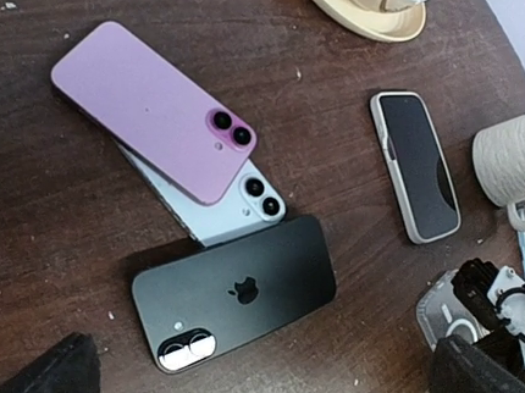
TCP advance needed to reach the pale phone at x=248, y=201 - 18.6cm.
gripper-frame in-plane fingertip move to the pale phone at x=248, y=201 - Left by 1.2cm, then down by 6.5cm.
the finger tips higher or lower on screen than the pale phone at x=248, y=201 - Lower.
